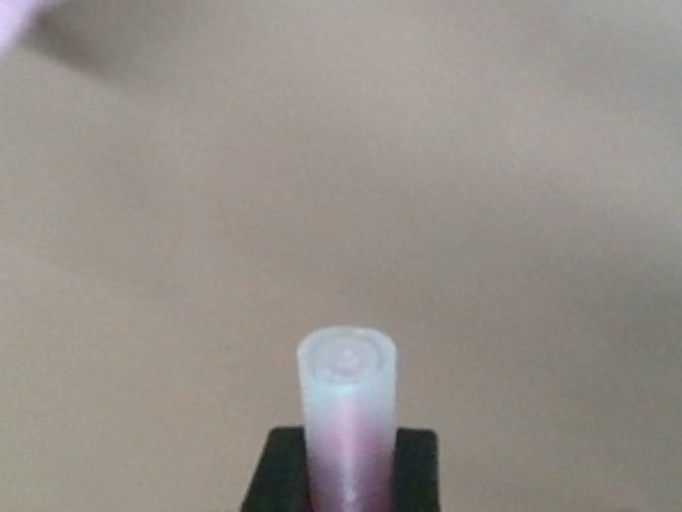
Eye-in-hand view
Question: Please report the distance between the lens and point [63, 462]. (Unit: meters)
Answer: 0.438 m.

Question: Tell me how far into the scene point [678, 400] sits, measured from the camera. (Unit: meters)
Answer: 0.399 m.

Question: In terms of depth, which comes first from the camera: point [279, 91] or point [482, 450]?
Answer: Point [279, 91].

Question: Quick sanity check: point [196, 379] more than 0.7 m out from the camera?
Answer: No.

Question: What's the distance from my viewpoint to point [54, 204] (meters)?
Answer: 0.374 m.

Question: Depth to point [381, 54], please. (Unit: meters)
Answer: 0.334 m.

